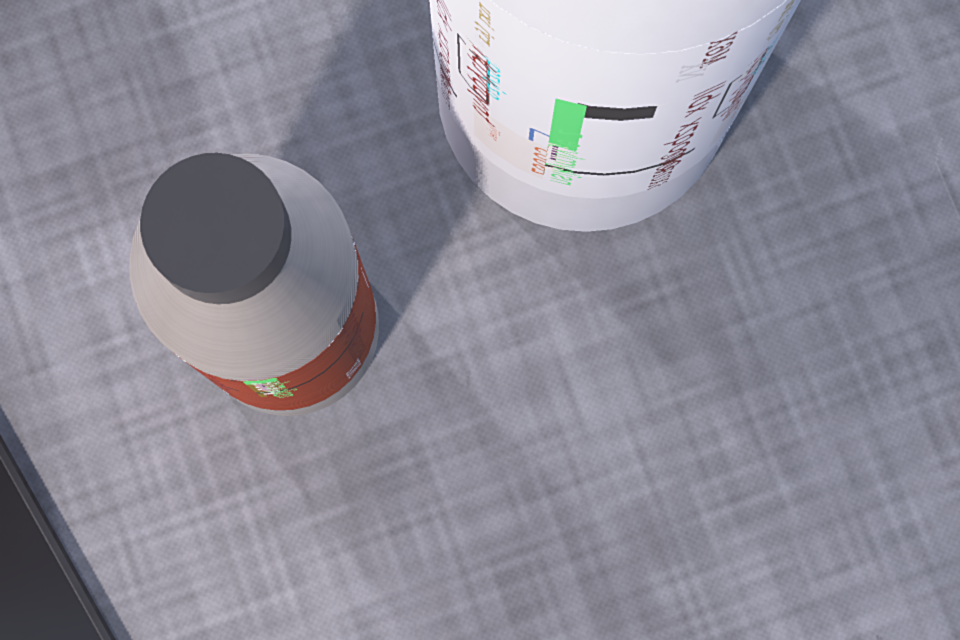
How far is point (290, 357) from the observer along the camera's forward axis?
35.3 cm

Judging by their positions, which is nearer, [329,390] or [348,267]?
[348,267]

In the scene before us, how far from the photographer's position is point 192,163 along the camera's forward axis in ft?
1.052

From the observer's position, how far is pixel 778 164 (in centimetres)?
45.7

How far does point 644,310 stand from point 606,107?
0.407 feet

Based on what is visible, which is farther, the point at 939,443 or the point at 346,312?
the point at 939,443

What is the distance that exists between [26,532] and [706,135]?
218mm

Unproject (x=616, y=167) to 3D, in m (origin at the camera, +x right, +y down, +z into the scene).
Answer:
(0.034, -0.038, 0.384)

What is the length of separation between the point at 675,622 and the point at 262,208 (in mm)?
188

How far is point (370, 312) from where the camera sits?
0.413 meters

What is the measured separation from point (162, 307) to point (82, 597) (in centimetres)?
12.3

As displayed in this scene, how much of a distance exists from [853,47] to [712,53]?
17.1cm

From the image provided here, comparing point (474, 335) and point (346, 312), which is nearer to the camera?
point (346, 312)

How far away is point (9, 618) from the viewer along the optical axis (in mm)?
427

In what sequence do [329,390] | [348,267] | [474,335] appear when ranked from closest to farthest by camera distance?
[348,267] < [329,390] < [474,335]

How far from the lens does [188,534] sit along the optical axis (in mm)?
439

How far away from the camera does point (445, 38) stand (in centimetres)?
36.3

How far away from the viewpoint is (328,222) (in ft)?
1.155

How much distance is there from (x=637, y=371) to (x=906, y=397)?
7.9 centimetres

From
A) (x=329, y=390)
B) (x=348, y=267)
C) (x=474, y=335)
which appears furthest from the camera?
(x=474, y=335)

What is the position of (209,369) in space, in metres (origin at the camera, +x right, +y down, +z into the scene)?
(-0.063, 0.011, 0.354)

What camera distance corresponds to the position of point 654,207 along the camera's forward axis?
0.444 m

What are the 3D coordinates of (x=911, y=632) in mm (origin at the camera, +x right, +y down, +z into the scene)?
(122, 89, 434)
